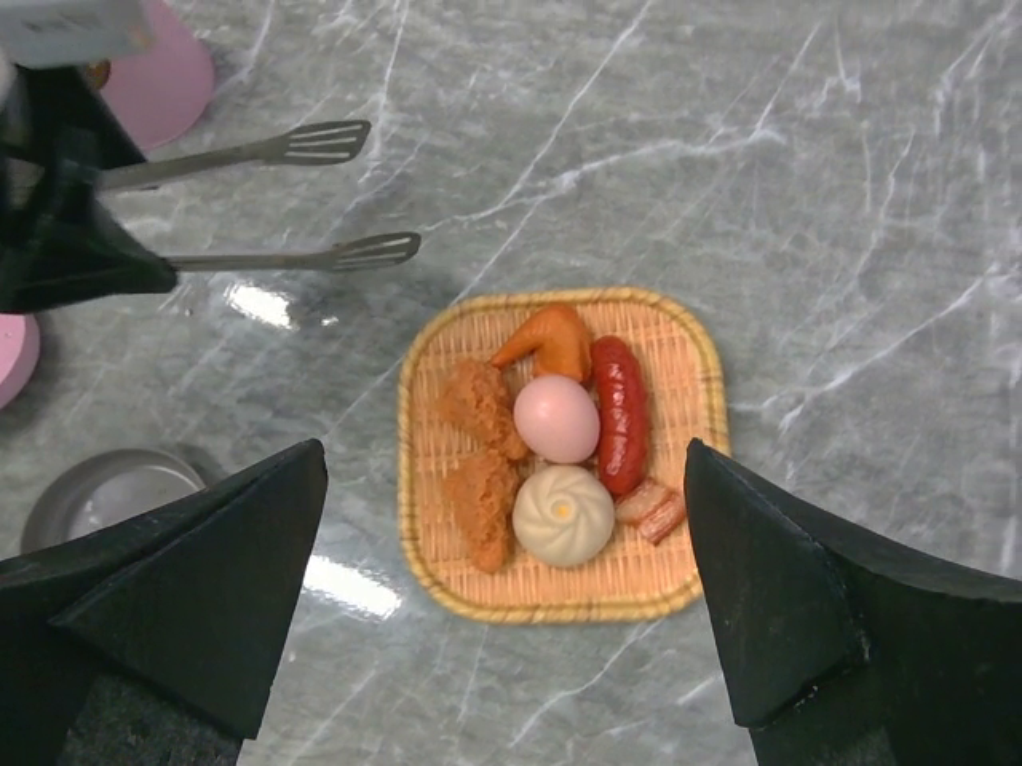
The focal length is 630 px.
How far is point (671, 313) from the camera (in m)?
0.39
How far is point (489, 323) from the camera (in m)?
0.40
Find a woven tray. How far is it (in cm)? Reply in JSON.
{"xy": [636, 581], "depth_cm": 37.0}
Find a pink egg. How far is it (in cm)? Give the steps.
Location: (554, 410)
Endpoints: (557, 375), (557, 461)
Span in the image = 461 - 375 = 86 px
True span: about 5.0 cm
Depth = focal length * true span / span in the image = 630 * 5.0 / 86 = 36.6 cm
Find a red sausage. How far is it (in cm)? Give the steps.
Location: (623, 450)
Endpoints: (617, 336), (626, 494)
Span in the image = sqrt((626 - 617)^2 + (494 - 336)^2) = 158 px
True span: about 9.4 cm
Depth = focal length * true span / span in the image = 630 * 9.4 / 158 = 37.5 cm
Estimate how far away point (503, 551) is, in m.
0.36
